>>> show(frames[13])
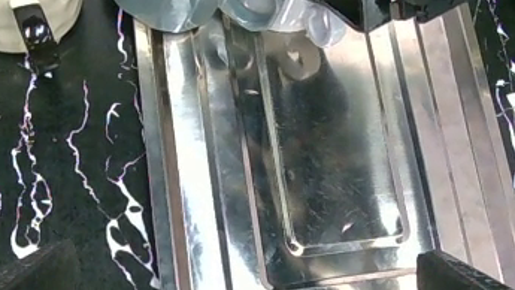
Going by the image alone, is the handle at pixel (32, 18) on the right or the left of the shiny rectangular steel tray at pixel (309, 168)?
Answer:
left
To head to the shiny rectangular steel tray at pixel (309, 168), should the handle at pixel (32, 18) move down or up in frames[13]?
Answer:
down
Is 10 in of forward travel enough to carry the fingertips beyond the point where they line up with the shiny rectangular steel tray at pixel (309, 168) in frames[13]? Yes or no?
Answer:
yes
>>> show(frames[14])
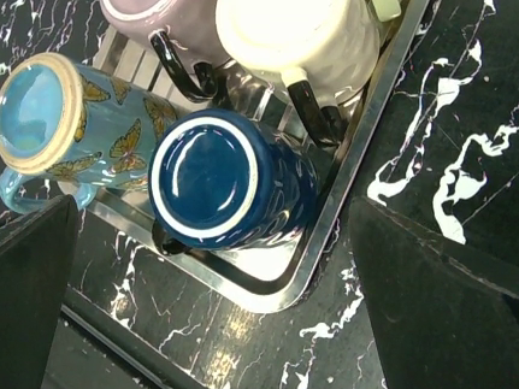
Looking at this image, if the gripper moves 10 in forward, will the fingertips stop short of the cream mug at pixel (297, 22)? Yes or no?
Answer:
no
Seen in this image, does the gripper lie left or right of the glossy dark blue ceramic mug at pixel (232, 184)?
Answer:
left
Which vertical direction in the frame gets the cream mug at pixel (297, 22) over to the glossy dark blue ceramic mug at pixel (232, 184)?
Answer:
down
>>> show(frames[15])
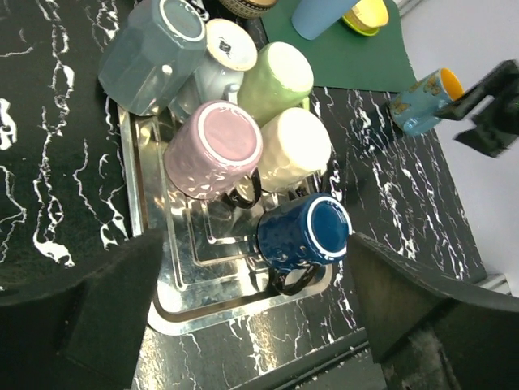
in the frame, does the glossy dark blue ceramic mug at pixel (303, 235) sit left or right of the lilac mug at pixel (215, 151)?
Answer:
right
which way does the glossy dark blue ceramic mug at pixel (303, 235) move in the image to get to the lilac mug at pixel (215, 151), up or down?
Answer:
up
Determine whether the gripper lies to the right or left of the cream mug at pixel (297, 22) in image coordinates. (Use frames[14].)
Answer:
left
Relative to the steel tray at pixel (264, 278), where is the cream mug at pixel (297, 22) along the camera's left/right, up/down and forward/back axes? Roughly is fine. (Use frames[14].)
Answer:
0 in to the right; 6 in up; 3 in back
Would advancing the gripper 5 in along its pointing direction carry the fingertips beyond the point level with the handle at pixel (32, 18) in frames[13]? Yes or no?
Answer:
no
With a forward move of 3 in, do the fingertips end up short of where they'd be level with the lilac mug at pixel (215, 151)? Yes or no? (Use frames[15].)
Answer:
yes
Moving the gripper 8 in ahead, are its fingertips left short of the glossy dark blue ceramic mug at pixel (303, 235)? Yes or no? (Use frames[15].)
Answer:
no
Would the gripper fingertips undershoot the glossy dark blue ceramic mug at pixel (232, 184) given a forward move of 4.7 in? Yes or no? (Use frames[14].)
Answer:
no
